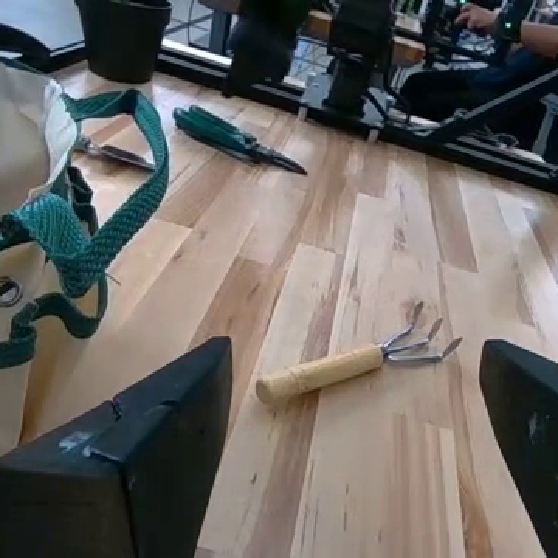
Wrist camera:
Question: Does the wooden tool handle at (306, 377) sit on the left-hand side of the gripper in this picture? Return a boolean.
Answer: true

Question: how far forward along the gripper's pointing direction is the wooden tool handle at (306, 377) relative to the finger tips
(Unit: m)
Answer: 0.171 metres or so.

